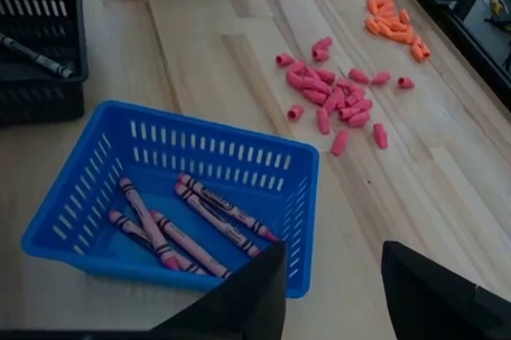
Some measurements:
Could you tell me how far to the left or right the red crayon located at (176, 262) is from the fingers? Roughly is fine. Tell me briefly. Close to 94 mm left.
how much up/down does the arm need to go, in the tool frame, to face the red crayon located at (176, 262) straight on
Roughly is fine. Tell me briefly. 71 mm down in the tool frame.
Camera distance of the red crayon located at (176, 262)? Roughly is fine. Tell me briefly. Approximately 237 mm.
